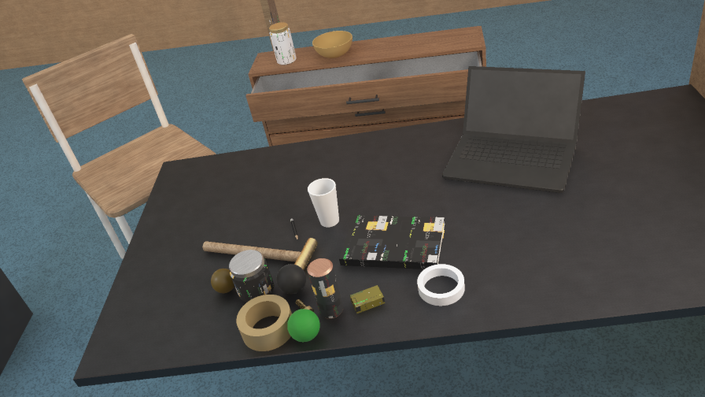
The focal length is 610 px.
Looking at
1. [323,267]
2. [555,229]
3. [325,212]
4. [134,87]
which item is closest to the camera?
[323,267]

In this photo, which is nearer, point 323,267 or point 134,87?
point 323,267

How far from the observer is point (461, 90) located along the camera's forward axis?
2118 millimetres

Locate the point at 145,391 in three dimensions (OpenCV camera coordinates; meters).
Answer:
(-0.686, 0.641, 2.025)

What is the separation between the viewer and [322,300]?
1.263 metres

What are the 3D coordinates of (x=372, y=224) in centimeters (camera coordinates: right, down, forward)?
(4.9, 6.2, 149.0)

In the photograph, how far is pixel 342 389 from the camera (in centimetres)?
190.7

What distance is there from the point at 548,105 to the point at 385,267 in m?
0.658

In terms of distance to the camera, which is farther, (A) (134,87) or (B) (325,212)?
(A) (134,87)

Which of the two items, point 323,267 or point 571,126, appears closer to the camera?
point 323,267

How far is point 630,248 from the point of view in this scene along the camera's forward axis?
4.325 feet

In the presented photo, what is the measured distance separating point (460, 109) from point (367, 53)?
1.346 feet

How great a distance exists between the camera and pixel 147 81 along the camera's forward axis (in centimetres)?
236.7

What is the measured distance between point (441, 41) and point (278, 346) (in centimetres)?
141.6

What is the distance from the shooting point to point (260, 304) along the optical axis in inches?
51.54

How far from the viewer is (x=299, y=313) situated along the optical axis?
1.238 metres

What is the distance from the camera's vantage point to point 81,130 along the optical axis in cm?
228.7

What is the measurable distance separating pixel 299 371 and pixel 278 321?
798mm

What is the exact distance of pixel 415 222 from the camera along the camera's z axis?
1469 mm

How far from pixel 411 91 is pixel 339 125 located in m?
0.387

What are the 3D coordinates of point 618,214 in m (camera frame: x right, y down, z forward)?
(0.614, 0.037, 1.407)

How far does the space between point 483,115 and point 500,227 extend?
0.415 m

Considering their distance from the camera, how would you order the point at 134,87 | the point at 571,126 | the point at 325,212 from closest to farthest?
the point at 325,212 → the point at 571,126 → the point at 134,87
